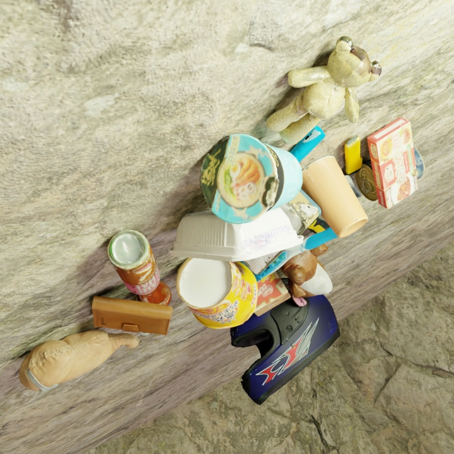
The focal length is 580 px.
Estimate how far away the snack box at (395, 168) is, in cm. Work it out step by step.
Endpoints: (388, 124), (400, 201)
Actual size ≈ 13.7 cm
Size in the image = √((400 − 388)² + (201 − 124)²) = 78 px
Depth = focal length × actual size / size in the image = 580 × 13.7 / 78 = 101.9 cm
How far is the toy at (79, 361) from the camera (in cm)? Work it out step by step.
Endpoints: (21, 383), (131, 334)
Actual size ≈ 22.2 cm
Size in the image = √((131 − 21)² + (383 − 334)²) = 120 px
Depth = focal length × actual size / size in the image = 580 × 22.2 / 120 = 107.3 cm
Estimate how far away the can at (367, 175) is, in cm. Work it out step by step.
Endpoints: (353, 189), (421, 155)
Actual size ≈ 14.2 cm
Size in the image = √((421 − 353)² + (189 − 155)²) = 76 px
Depth = focal length × actual size / size in the image = 580 × 14.2 / 76 = 108.4 cm
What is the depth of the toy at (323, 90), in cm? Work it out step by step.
Endpoints: (272, 130), (376, 61)
Actual size ≈ 15.0 cm
Size in the image = √((376 − 272)² + (130 − 61)²) = 125 px
Depth = focal length × actual size / size in the image = 580 × 15.0 / 125 = 69.6 cm
